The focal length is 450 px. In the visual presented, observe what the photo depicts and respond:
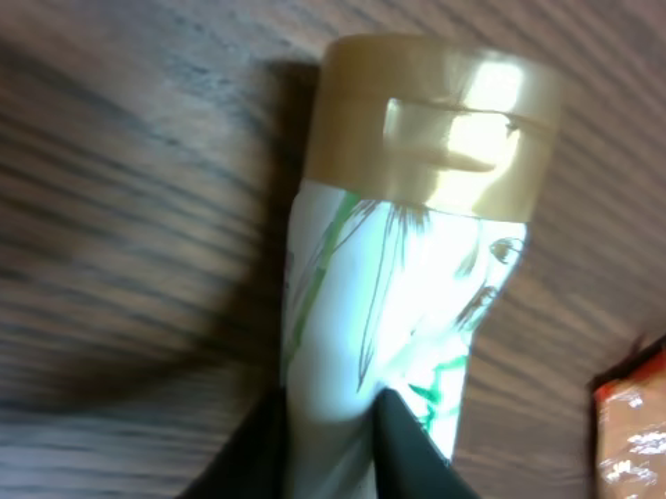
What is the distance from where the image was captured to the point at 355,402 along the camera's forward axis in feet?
0.27

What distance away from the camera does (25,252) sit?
84mm

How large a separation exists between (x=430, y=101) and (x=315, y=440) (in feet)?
0.21

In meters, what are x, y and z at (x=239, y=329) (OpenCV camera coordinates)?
(-0.023, 0.019, 0.109)

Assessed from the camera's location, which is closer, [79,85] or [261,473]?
[261,473]

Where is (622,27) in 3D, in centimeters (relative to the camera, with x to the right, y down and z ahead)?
(10.5, -8.1, 16.0)

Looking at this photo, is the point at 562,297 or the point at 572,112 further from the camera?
the point at 562,297

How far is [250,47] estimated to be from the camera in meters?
0.10

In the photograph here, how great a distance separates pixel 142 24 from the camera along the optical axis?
85 mm

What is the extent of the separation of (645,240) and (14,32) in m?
0.23

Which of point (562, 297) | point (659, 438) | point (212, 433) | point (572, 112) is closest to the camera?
point (212, 433)

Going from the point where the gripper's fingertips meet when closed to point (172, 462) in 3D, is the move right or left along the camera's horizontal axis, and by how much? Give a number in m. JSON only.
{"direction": "left", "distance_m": 0.039}

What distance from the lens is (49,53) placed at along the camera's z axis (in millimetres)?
79

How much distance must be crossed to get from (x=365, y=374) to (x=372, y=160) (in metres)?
0.04

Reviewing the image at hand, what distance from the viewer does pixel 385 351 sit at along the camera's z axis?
0.267ft

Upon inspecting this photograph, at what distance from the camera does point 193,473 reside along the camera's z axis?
0.11 m

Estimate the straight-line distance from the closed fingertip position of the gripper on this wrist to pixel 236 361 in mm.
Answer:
29

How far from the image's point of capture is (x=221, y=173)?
3.90 inches

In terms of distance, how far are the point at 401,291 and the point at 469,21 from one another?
0.09 metres

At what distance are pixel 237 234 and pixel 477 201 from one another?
5.3 cm

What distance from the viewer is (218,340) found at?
107 millimetres

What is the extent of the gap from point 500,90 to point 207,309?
7.6cm

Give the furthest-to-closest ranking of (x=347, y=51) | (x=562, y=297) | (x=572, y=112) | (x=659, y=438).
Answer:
1. (x=659, y=438)
2. (x=562, y=297)
3. (x=572, y=112)
4. (x=347, y=51)

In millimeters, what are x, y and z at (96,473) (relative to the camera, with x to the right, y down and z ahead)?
(-52, 50, 99)

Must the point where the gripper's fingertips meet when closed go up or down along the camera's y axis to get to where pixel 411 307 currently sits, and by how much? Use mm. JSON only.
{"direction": "up", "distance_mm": 24}

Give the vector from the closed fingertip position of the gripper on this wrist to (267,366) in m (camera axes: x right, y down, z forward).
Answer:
(-0.017, -0.004, 0.021)

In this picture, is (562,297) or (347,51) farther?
(562,297)
